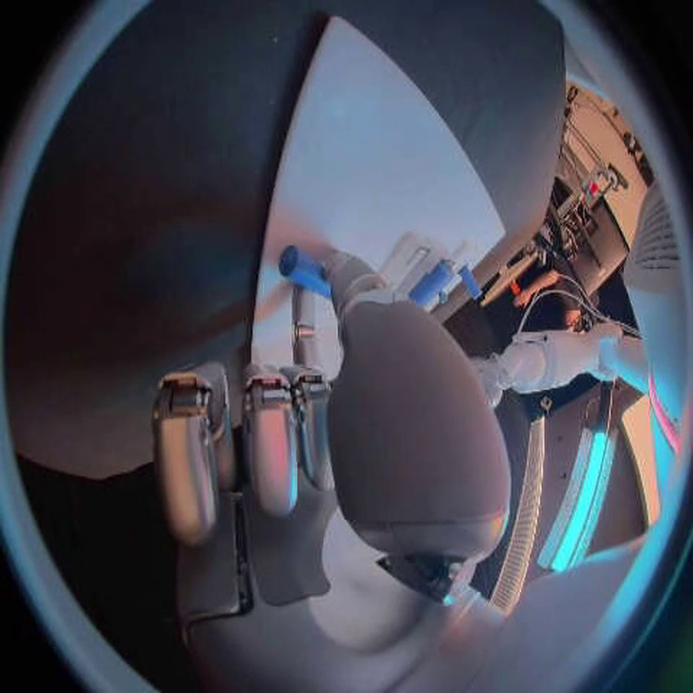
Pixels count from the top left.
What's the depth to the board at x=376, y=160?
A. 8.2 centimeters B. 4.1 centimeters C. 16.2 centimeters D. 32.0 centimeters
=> A. 8.2 centimeters
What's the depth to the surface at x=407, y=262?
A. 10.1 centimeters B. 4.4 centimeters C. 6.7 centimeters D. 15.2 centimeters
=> D. 15.2 centimeters
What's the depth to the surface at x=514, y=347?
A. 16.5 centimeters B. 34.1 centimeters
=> B. 34.1 centimeters
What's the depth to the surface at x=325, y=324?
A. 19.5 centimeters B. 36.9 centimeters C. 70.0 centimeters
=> A. 19.5 centimeters
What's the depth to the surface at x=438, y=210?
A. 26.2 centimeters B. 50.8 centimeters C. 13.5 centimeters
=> C. 13.5 centimeters
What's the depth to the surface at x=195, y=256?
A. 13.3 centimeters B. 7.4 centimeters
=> B. 7.4 centimeters
